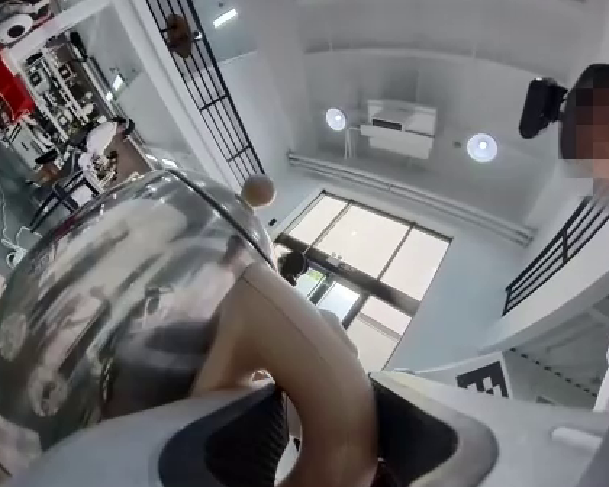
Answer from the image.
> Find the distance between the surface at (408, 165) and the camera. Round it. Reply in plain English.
The estimated depth of the surface at (408, 165) from the camera is 15 feet.
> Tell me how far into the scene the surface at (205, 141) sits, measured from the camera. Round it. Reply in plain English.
The camera sees the surface at (205, 141) at a depth of 12 feet.
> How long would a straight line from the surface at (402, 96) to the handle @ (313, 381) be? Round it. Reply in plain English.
The 3D distance between the surface at (402, 96) and the handle @ (313, 381) comes to 16 feet.
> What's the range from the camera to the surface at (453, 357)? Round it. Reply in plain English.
Seen from the camera, the surface at (453, 357) lies at a depth of 8 feet.
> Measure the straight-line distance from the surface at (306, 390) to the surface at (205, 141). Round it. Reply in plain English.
The segment joining the surface at (306, 390) and the surface at (205, 141) has a length of 15 feet.
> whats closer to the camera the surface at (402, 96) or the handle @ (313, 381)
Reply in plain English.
Between the surface at (402, 96) and the handle @ (313, 381), the lens is nearest to the handle @ (313, 381).
